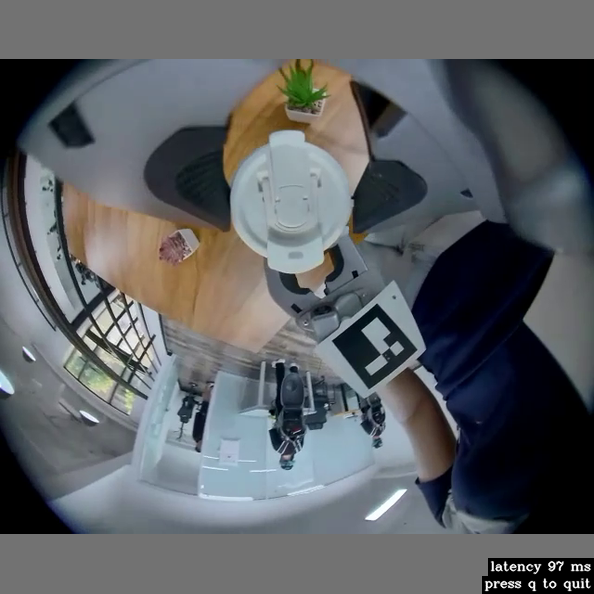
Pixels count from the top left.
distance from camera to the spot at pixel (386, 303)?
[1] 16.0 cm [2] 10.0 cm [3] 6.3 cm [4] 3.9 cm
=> [2] 10.0 cm
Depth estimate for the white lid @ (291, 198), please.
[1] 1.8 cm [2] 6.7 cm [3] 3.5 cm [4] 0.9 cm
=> [2] 6.7 cm
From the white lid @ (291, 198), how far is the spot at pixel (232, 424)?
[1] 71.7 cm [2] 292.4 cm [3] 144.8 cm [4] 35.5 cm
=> [2] 292.4 cm
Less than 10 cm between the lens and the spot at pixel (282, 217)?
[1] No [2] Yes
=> [2] Yes
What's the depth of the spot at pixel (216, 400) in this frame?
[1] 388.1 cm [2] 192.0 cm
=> [2] 192.0 cm
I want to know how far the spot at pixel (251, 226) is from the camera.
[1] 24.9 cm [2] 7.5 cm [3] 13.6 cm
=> [2] 7.5 cm
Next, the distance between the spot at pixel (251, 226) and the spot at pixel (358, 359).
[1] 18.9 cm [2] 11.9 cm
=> [2] 11.9 cm
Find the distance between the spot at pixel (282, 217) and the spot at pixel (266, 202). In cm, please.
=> 1.2 cm
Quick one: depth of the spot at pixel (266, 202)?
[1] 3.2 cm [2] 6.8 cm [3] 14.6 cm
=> [2] 6.8 cm
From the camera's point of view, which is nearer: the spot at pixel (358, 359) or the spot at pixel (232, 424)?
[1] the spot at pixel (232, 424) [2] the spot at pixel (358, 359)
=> [2] the spot at pixel (358, 359)
